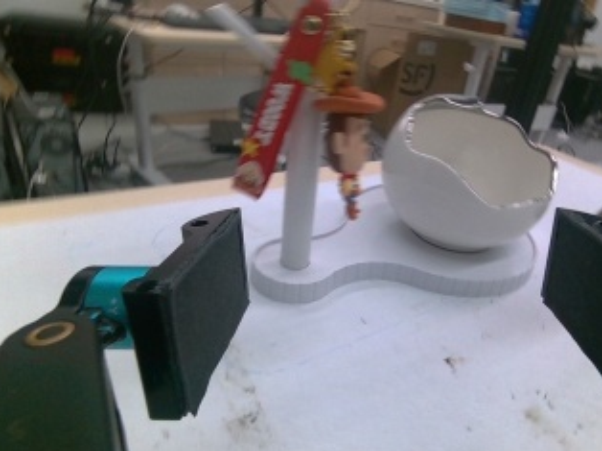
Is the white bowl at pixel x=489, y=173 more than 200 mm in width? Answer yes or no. no
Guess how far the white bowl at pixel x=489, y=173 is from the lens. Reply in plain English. Maybe 376 mm.
